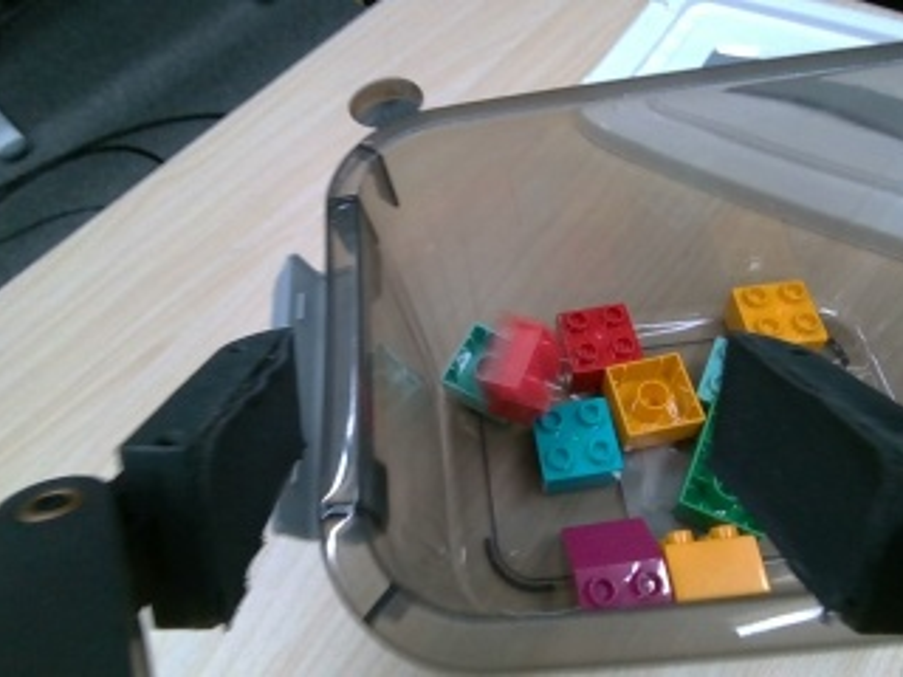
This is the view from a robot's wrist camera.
If the camera image were flipped horizontally, on which side of the orange block near [718, 571] would the teal block near [579, 458] appear, right or left?
Answer:
right
Splitting the picture with one vertical line so the orange block near [718, 571] and the teal block near [579, 458] land on different sides, which side gets the teal block near [579, 458]: right or left?
Answer:
left
